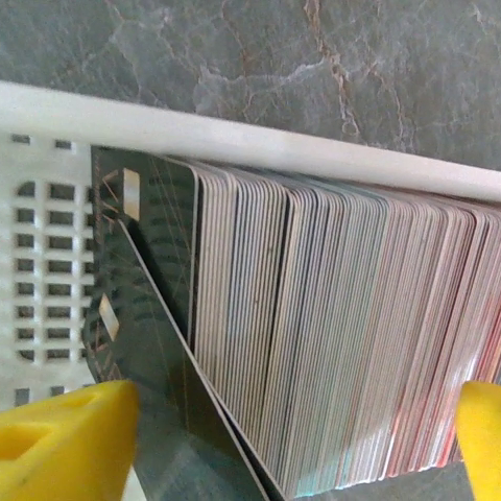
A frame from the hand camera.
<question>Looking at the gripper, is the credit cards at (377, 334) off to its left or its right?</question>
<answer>Right.</answer>
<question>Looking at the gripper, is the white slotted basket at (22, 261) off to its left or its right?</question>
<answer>Left.</answer>
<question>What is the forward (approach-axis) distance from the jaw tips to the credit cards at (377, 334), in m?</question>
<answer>0.013 m.</answer>
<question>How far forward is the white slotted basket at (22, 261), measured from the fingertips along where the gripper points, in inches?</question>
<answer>1.3 in.</answer>
